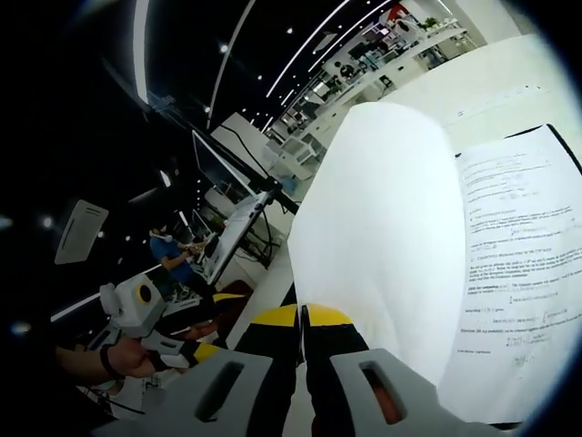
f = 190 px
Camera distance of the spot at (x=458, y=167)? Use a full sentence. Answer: Along the camera's viewing axis, the spot at (x=458, y=167) is 0.18 metres out.
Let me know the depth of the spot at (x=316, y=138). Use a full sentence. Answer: In camera coordinates, the spot at (x=316, y=138) has a depth of 2.73 metres.
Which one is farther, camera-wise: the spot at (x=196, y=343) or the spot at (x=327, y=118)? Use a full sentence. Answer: Between the spot at (x=327, y=118) and the spot at (x=196, y=343), the one that lies farther from the camera is the spot at (x=327, y=118).
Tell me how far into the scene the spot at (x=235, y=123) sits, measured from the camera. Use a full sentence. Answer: The camera is separated from the spot at (x=235, y=123) by 4.23 metres.
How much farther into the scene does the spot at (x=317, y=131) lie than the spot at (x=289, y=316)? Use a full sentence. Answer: The spot at (x=317, y=131) sits deeper in the scene than the spot at (x=289, y=316), by 2.51 metres.
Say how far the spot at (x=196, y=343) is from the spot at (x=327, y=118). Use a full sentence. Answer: The distance separating the spot at (x=196, y=343) and the spot at (x=327, y=118) is roughly 2.81 metres.
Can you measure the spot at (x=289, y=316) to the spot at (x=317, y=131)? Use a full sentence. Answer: The distance separating the spot at (x=289, y=316) and the spot at (x=317, y=131) is roughly 2.89 metres.
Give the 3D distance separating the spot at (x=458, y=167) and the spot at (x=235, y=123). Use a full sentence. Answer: The 3D distance between the spot at (x=458, y=167) and the spot at (x=235, y=123) comes to 5.05 metres.
